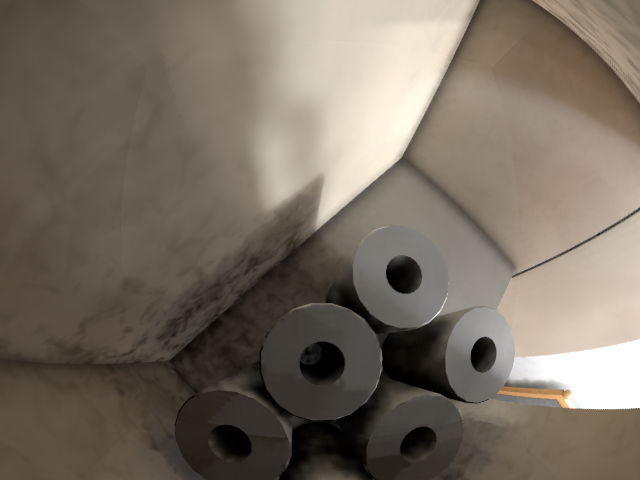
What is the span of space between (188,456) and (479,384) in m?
0.294

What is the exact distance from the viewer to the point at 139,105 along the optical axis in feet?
0.265

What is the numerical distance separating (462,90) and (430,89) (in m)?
0.060

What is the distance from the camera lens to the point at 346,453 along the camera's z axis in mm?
223

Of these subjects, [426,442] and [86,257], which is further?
[426,442]

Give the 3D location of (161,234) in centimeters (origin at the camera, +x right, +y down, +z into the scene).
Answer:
(-11.1, -0.4, 15.4)

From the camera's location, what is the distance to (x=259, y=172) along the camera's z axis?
198 mm

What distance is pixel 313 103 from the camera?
17.9 cm

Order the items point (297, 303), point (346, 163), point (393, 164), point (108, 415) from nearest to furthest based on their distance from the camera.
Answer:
point (108, 415), point (346, 163), point (297, 303), point (393, 164)

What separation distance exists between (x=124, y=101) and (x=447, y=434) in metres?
0.343

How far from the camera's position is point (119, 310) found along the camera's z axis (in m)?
0.163

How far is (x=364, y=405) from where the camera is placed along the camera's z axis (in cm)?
23.1

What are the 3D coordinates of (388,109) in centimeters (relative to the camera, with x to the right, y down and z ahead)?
(8.9, -17.0, 29.2)

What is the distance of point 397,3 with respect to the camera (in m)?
0.134

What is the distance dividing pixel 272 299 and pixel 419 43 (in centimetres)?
42.0

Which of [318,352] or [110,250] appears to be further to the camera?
[318,352]

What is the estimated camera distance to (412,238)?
0.835ft

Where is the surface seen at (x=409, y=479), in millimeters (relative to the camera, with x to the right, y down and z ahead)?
(87, 232, 156)

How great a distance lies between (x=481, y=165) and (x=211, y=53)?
486 mm

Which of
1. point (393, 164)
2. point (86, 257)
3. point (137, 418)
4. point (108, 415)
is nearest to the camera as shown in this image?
point (86, 257)

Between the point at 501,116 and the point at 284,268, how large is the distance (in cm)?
45.9

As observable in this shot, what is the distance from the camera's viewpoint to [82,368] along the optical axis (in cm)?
14.5

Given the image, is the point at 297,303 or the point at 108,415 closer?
the point at 108,415
